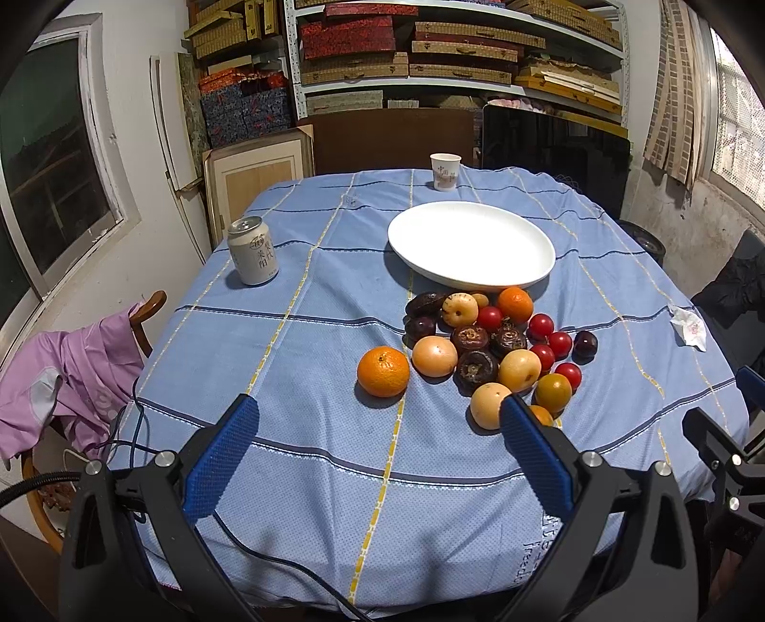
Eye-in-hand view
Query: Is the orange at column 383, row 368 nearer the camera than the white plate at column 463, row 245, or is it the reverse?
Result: The orange
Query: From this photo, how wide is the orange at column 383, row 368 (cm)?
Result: Roughly 4.5 centimeters
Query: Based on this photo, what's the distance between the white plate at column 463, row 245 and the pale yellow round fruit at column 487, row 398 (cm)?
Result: Roughly 28.8 centimeters
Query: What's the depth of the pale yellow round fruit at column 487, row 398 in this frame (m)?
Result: Roughly 0.224 meters
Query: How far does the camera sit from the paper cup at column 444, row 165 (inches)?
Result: Roughly 23.4 inches
